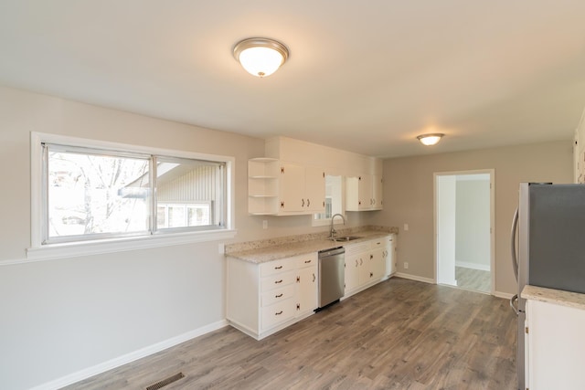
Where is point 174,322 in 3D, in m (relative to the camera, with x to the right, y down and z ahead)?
(-1.31, 1.41, 3.04)

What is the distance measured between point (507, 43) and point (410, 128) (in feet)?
6.04

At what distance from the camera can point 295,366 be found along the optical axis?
8.63ft

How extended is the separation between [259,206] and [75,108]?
2224mm

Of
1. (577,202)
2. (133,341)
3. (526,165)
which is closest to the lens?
(577,202)

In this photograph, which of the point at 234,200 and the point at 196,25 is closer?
the point at 196,25

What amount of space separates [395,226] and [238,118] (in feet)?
13.6

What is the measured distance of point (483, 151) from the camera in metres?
4.67

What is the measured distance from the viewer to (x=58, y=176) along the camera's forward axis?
2453 mm

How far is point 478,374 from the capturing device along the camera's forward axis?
250cm

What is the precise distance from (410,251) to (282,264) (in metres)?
3.29

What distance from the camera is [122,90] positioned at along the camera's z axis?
2215 millimetres

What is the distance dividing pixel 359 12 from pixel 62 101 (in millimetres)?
2547

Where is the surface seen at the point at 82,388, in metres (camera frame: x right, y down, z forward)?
(-1.78, 1.64, 2.33)

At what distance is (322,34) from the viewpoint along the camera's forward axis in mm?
1462

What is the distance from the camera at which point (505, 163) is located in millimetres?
4445

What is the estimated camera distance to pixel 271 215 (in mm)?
3904

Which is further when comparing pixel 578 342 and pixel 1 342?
pixel 1 342

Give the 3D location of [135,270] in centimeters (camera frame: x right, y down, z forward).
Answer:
(-158, 76, 277)

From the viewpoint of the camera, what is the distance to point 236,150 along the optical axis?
3.65m

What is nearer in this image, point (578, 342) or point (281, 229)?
point (578, 342)

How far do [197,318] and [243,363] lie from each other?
33.8 inches

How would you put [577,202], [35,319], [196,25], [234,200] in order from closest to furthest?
[196,25] < [577,202] < [35,319] < [234,200]
